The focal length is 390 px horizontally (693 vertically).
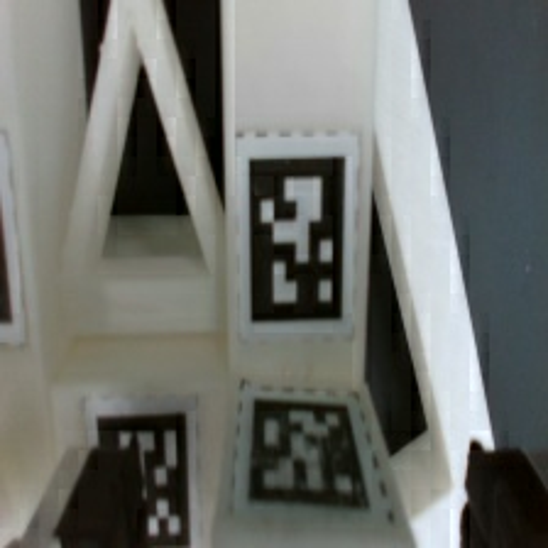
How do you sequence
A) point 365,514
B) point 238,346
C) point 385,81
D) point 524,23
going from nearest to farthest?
point 365,514 < point 238,346 < point 385,81 < point 524,23

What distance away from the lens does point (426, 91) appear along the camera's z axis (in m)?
0.17

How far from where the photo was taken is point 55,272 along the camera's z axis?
9.0 centimetres

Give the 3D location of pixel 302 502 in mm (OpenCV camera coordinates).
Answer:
(4, 22, 64)

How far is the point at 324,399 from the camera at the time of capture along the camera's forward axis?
8.5cm

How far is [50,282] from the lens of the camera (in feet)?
0.29

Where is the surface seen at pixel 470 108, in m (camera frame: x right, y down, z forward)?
(0.087, -0.041, 0.175)

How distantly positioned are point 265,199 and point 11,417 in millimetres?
63

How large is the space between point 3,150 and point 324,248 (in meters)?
0.07

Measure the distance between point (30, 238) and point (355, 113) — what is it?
0.07 metres

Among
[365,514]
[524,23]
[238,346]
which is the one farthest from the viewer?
[524,23]

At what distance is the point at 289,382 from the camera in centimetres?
8.7

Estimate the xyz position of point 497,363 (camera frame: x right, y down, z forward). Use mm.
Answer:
(110, 26, 194)

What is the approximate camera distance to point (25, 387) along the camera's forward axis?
0.09m

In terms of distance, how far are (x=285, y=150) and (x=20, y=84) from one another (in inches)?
2.13

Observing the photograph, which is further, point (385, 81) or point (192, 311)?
point (385, 81)

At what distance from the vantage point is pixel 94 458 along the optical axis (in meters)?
0.07

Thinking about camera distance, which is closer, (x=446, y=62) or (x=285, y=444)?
(x=285, y=444)

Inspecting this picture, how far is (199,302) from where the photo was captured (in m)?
0.09

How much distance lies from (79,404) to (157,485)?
2.0 centimetres

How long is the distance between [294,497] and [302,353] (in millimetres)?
24

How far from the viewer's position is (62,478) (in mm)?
70
